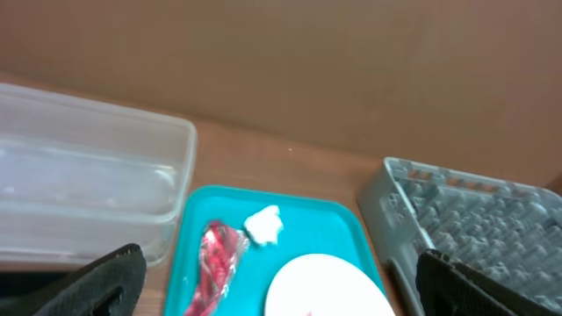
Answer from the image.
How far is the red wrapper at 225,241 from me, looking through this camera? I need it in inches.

approx. 15.6 inches

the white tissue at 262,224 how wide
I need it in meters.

approx. 0.054 meters

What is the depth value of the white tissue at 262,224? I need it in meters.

approx. 0.431 meters

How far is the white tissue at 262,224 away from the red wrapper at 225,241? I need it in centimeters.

approx. 6.2 centimeters

